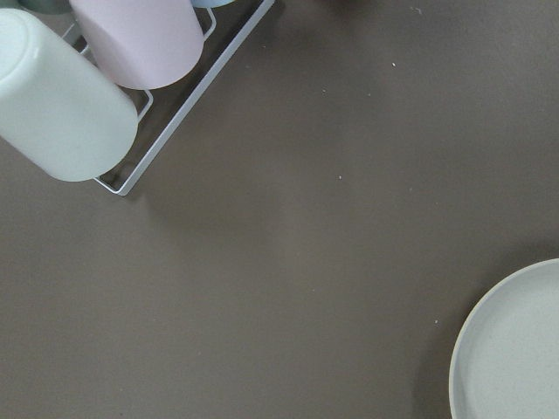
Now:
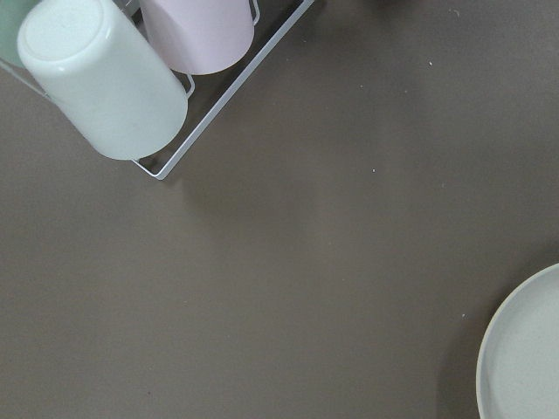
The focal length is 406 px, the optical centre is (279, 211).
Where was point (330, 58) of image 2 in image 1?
[291, 64]
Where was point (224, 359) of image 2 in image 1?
[194, 377]
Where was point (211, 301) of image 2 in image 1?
[179, 318]
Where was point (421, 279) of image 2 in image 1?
[391, 286]
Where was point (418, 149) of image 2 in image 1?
[384, 153]
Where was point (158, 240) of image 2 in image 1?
[122, 258]
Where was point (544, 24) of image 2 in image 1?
[508, 18]
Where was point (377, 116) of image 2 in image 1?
[341, 121]
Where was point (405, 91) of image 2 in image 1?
[369, 94]
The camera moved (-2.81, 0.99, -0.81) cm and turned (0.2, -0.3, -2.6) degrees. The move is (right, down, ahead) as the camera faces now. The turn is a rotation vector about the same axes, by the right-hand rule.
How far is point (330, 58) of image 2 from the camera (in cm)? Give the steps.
In image 1: (291, 64)
Lens distortion: small
With the camera's turn undone = (291, 64) rotated by (-0.2, 0.3, 2.6) degrees = (300, 66)
Shift in x = 300 - 330 = -30 px
Pixels from centre = 300 - 279 = 21 px
Depth = (focal length × move right - pixels from centre × move ahead) / shift = (406 × (-2.81) - 21 × (-0.81)) / (-30) = (-1140.86 - (-17.01)) / (-30) = -1123.85 / (-30) = 37.5 cm
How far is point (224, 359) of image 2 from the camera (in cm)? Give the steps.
In image 1: (194, 377)
Lens distortion: small
With the camera's turn undone = (194, 377) rotated by (-0.2, 0.3, 2.6) degrees = (189, 374)
Shift in x = 189 - 224 = -35 px
Pixels from centre = 189 - 279 = -90 px
Depth = (focal length × move right - pixels from centre × move ahead) / shift = (406 × (-2.81) - (-90) × (-0.81)) / (-35) = (-1140.86 - 72.9) / (-35) = -1213.76 / (-35) = 34.7 cm
